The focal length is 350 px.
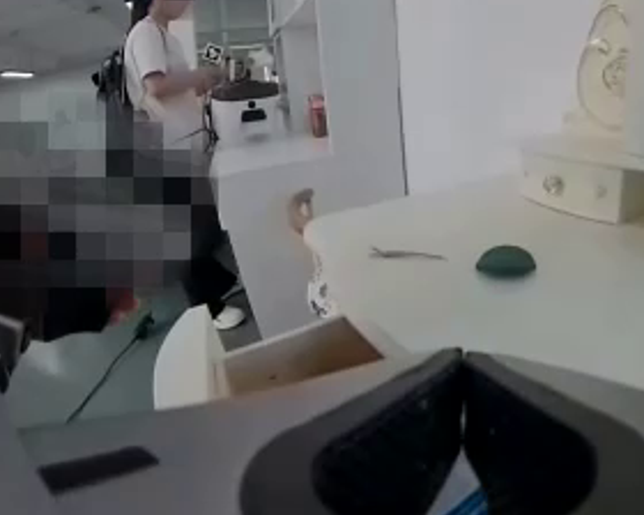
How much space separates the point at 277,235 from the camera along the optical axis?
112.4cm

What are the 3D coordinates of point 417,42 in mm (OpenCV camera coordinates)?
(229, -604, 840)

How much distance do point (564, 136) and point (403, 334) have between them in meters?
0.39

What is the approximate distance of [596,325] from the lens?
20.2 cm

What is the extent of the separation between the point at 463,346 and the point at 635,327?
13.2 cm

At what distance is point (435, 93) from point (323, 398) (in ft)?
3.02

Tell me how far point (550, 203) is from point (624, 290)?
20.4 centimetres

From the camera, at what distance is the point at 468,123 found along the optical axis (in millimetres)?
722

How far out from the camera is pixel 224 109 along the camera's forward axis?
230.8 cm

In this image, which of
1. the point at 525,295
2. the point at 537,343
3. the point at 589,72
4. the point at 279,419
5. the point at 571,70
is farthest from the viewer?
the point at 571,70

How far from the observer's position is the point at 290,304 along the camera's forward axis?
121.7cm

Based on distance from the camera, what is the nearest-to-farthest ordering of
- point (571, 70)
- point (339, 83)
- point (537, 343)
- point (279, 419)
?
point (279, 419) → point (537, 343) → point (571, 70) → point (339, 83)

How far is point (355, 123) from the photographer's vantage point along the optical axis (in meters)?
1.04

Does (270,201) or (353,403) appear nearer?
(353,403)

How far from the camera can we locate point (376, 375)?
3.98 inches

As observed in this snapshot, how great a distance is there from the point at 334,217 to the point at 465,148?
452mm

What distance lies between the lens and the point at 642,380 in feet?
0.49

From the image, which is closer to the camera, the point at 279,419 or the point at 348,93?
the point at 279,419

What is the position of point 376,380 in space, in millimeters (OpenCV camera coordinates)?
(13, 34, 98)

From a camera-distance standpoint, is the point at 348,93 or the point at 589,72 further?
the point at 348,93

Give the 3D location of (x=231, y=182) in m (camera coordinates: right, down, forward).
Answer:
(-0.264, -0.205, 1.040)

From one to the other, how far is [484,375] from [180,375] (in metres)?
0.30

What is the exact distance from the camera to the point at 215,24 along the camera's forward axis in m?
3.13
